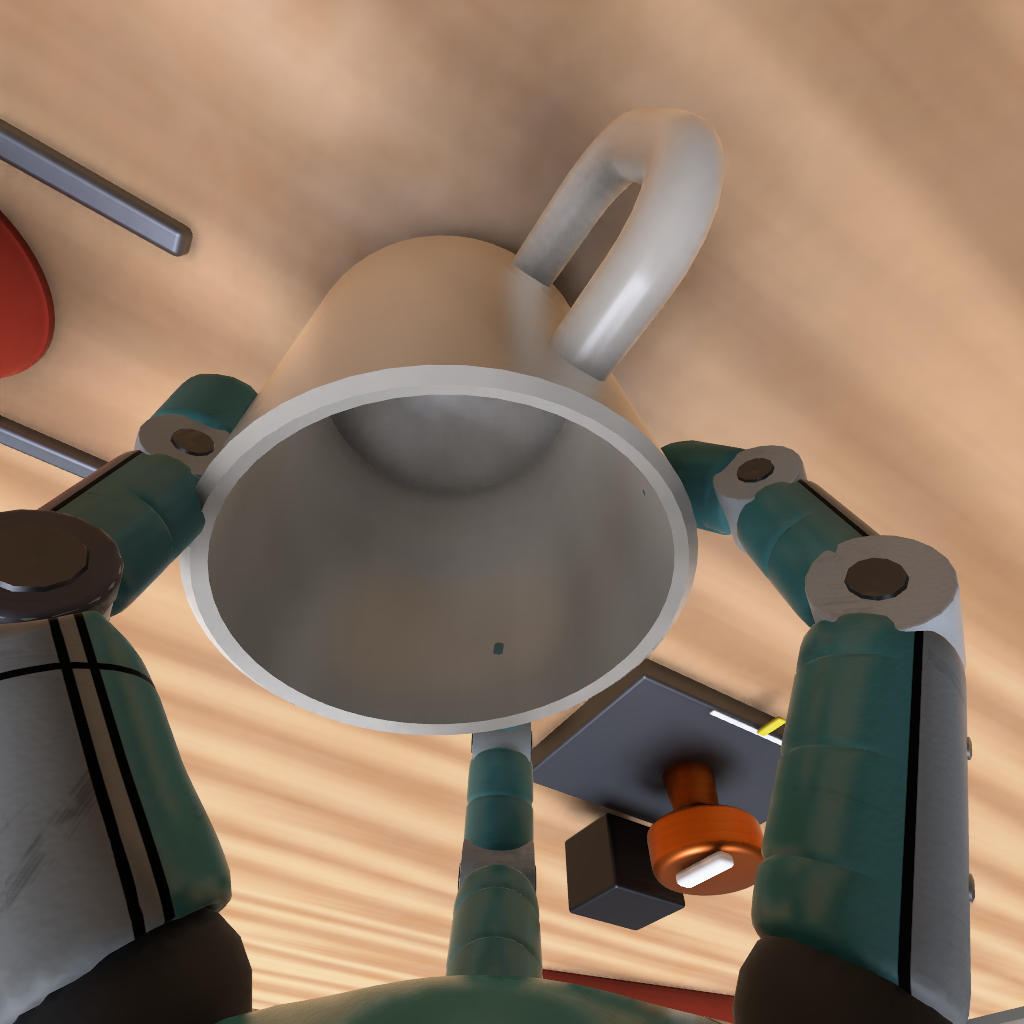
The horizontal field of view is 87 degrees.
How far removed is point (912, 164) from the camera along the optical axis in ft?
0.442

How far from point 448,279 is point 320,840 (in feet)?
1.220

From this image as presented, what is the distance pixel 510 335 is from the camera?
0.266 ft

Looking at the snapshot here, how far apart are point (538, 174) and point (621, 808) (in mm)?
300

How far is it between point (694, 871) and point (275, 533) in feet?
0.732

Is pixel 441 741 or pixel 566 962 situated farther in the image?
pixel 566 962

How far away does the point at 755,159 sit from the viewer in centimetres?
13.5

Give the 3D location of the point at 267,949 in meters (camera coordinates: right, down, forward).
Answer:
(-0.210, 0.377, 0.466)

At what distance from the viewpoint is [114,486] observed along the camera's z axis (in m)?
0.067

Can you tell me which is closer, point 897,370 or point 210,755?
point 897,370

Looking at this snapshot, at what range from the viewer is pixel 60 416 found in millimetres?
178

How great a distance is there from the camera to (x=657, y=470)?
0.079 m

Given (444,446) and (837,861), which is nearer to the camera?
(837,861)

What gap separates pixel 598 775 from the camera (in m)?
0.278

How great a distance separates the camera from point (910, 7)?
118 mm

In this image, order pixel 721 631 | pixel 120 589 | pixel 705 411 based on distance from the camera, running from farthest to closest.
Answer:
1. pixel 721 631
2. pixel 705 411
3. pixel 120 589

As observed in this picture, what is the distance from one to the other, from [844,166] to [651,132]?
89mm

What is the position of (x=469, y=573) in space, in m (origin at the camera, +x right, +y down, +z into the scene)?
(-0.012, 0.017, 0.153)

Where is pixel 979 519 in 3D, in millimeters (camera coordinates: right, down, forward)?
(169, 3, 196)

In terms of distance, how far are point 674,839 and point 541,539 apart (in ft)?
0.559

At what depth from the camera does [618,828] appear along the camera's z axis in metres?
0.281

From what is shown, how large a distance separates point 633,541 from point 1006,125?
13.7 centimetres

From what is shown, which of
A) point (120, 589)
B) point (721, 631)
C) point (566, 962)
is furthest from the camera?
point (566, 962)
